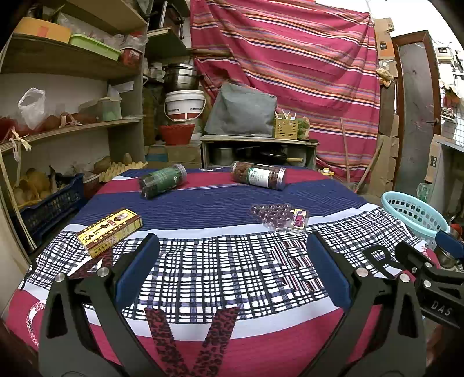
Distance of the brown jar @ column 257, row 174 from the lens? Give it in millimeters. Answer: 455 mm
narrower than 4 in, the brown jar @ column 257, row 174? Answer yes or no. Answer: yes
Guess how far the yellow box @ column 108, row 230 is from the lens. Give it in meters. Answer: 0.236 m
